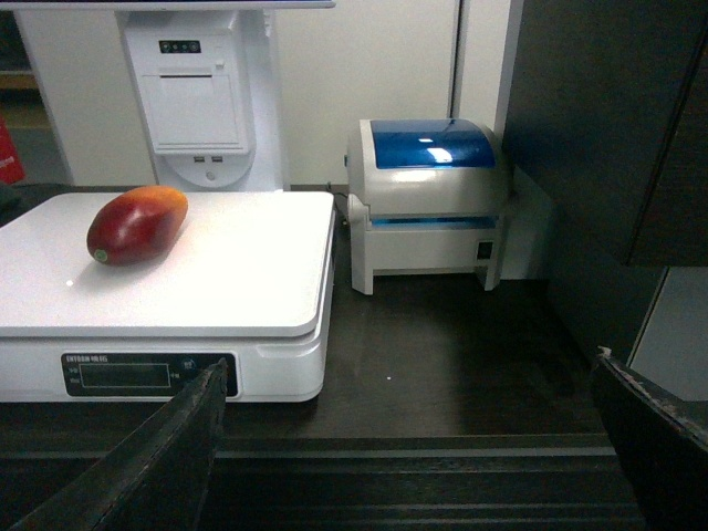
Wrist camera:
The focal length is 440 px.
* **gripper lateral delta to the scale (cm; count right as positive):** -18.5
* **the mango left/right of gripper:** left
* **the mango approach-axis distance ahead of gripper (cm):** 26.0
